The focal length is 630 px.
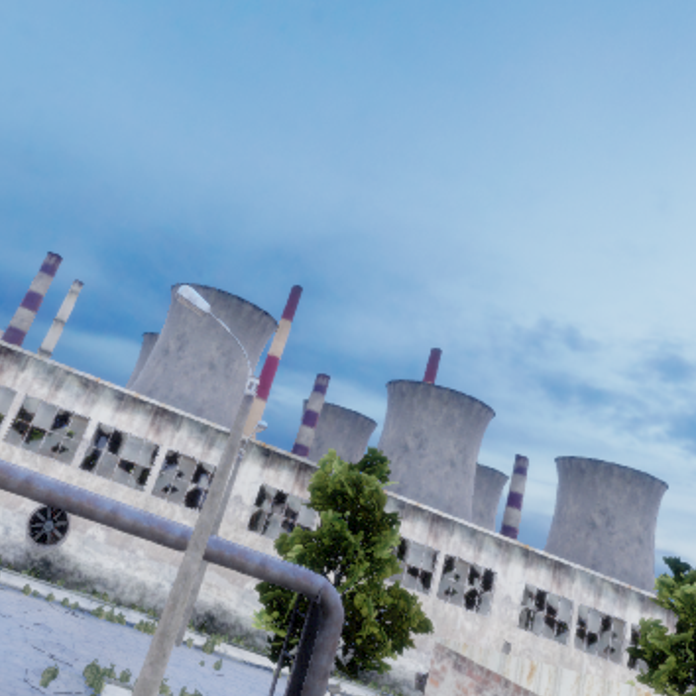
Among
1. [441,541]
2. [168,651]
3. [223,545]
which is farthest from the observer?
[441,541]

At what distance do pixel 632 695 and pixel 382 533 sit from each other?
10417mm

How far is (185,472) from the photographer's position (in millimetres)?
52948

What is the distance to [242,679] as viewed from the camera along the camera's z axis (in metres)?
28.7

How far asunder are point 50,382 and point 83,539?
27.2 feet

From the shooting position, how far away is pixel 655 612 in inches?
1835

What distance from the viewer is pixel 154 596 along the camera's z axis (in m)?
33.9

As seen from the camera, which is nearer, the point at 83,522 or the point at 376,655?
the point at 376,655

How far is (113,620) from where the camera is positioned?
1149 inches

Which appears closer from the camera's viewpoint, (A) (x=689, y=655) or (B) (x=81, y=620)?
(A) (x=689, y=655)

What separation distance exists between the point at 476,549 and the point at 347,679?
10742mm

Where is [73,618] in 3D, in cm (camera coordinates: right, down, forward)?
(-1182, 1125, 2726)

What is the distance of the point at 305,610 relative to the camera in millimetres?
19203

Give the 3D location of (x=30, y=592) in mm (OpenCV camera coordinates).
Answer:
(-14115, 10559, 27844)

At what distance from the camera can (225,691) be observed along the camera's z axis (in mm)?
25844

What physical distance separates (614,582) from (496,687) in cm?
3475

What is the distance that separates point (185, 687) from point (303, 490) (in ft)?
52.8

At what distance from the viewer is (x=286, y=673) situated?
3248cm

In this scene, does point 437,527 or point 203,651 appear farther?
point 437,527

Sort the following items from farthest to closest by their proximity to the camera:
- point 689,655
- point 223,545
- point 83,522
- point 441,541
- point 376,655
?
point 441,541 > point 83,522 > point 689,655 > point 376,655 > point 223,545

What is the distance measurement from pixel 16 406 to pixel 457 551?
2709 centimetres

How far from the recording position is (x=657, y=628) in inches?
1032

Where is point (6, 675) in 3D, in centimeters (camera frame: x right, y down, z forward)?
(-986, 919, 1834)
